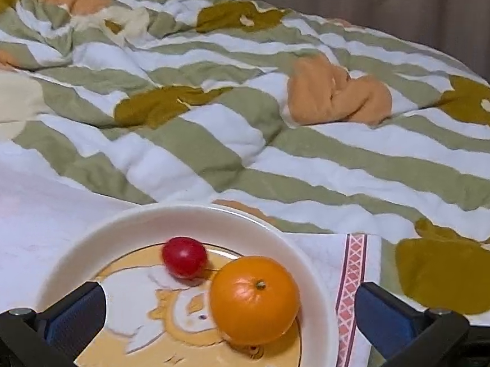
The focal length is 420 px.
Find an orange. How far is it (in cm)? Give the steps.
Pixel: (253, 294)
Edge pixels: (209, 304), (298, 297)
Size in the image = √((298 − 209)² + (304 − 297)²) = 89 px
Real size ≈ 5.6 cm
Depth = focal length × real size / size in the image = 420 × 5.6 / 89 = 26.4 cm
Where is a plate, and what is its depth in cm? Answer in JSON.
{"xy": [160, 348], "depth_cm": 26.4}
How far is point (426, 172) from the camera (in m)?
0.66
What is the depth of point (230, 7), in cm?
109.2
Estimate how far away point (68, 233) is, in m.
0.34
